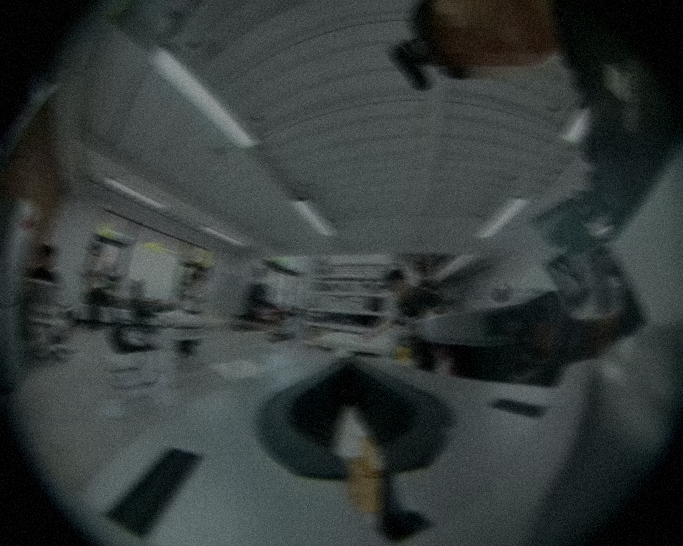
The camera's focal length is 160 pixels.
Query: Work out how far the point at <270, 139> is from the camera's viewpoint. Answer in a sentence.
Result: The point at <270, 139> lies at roughly 1.39 m from the camera.
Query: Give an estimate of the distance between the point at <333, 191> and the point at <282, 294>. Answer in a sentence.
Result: Measured point to point, the point at <333, 191> and the point at <282, 294> are 4.30 m apart.
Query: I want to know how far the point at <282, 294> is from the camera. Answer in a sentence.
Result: The point at <282, 294> appears at a camera distance of 5.54 m.
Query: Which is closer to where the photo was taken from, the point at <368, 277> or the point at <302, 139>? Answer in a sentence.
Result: Of the point at <368, 277> and the point at <302, 139>, the one in front from the camera's view is the point at <302, 139>.
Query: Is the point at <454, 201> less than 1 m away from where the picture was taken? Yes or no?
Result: No
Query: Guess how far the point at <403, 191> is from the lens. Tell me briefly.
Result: The point at <403, 191> sits 2.20 m from the camera.
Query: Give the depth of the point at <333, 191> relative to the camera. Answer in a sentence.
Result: The point at <333, 191> appears at a camera distance of 2.34 m.
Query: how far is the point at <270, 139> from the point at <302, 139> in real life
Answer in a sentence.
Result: The real-world distance between the point at <302, 139> and the point at <270, 139> is approximately 0.38 m.
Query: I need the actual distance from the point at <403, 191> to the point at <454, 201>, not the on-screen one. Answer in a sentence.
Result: The actual distance between the point at <403, 191> and the point at <454, 201> is close to 0.87 m.
